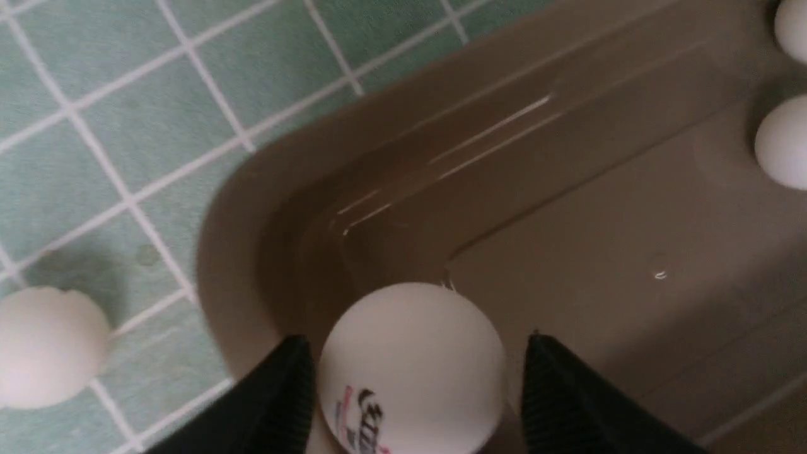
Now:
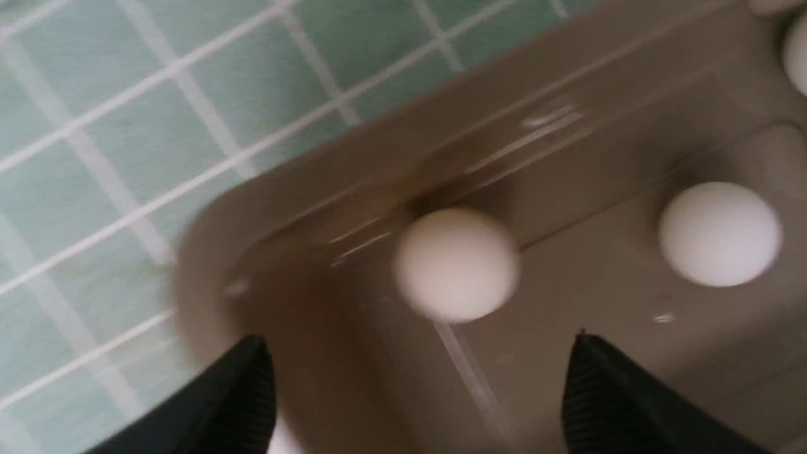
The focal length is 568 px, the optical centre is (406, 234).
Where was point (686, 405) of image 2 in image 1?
on the gripper
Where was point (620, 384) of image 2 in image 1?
on the gripper
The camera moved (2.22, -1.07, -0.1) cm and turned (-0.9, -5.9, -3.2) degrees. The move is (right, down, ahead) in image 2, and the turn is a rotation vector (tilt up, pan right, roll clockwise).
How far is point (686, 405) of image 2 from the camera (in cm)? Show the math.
Match in image 1: it moves with the camera, so can't triangulate
Estimated depth ≈ 8.7 cm
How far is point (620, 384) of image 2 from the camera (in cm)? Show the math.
Match in image 1: it moves with the camera, so can't triangulate
Estimated depth ≈ 9.3 cm
